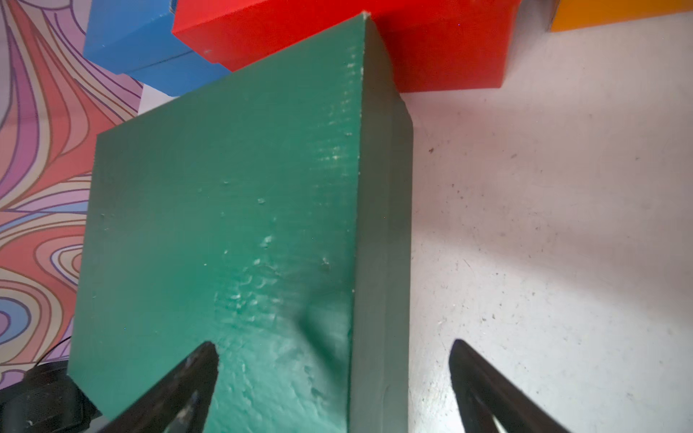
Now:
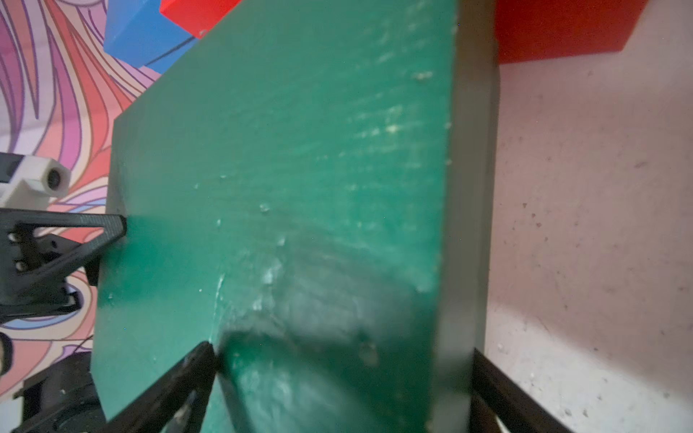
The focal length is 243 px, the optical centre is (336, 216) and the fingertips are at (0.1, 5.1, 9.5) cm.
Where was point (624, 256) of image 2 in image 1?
[508, 212]
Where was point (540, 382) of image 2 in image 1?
[467, 303]
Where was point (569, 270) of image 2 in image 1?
[480, 225]
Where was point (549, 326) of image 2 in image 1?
[470, 264]
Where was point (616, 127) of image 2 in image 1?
[501, 133]
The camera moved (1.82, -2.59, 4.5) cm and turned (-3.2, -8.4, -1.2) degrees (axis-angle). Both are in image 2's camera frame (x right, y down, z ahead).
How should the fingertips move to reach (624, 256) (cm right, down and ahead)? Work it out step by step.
Same point in image 1: (508, 212)
Lens distortion: small
With the camera's turn undone = (508, 212) rotated by (3.2, 8.4, 1.2) degrees = (569, 201)
Parallax in x = 569 − 624 = -55 px
Pixels from centre = 569 − 336 = 233 px
Depth = (focal length × move right − pixels from centre × move ahead) ÷ parallax = (243 × 1.82 − 233 × 4.5) ÷ (-55) = (442.26 − 1048.5) ÷ (-55) = -606.24 ÷ (-55) = 11.0 cm
Right of the camera = (x − centre x) × depth ÷ focal length = (624 − 336) × 11.0 ÷ 243 = 13.0 cm
Down from the camera = (y − centre y) × depth ÷ focal length = (256 − 216) × 11.0 ÷ 243 = 1.8 cm
From the fingertips = (right, down, depth) − fingertips = (13.0, 1.8, 11.0) − (0.1, 5.1, 9.5) = (12.9, -3.3, 1.5) cm
Between the fingers? no
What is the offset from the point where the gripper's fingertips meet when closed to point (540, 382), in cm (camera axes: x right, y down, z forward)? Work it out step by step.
Same point in image 1: (467, 303)
Lens distortion: small
With the camera's turn undone = (467, 303) rotated by (3.2, 8.4, 1.2) degrees = (512, 299)
Parallax in y = 299 − 382 = -83 px
Pixels from centre = 299 − 216 = 83 px
Depth = (focal length × move down − pixels from centre × move ahead) ÷ parallax = (243 × (-2.59) − 83 × 4.5) ÷ (-83) = (-629.37 − 373.5) ÷ (-83) = -1002.87 ÷ (-83) = 12.1 cm
Right of the camera ≈ 10.2 cm
Down from the camera ≈ 7.8 cm
From the fingertips = (right, down, depth) − fingertips = (10.2, 7.8, 12.1) − (0.1, 5.1, 9.5) = (10.1, 2.7, 2.6) cm
Between the fingers? no
